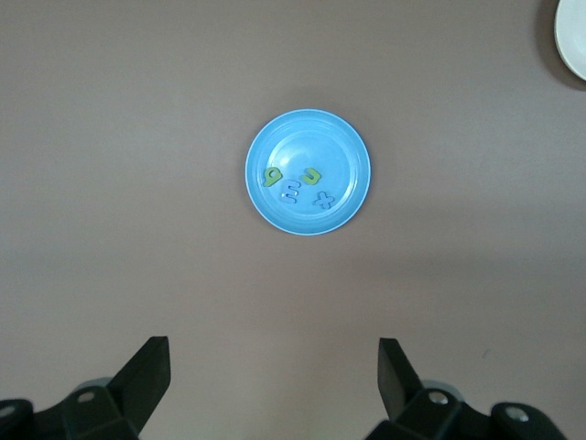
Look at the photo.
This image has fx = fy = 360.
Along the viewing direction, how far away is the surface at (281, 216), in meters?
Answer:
0.590m
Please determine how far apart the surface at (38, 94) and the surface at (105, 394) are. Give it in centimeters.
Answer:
66.7cm
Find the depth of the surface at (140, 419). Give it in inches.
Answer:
4.8in
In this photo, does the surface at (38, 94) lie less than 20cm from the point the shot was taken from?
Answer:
no
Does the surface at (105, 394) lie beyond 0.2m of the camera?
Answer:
no
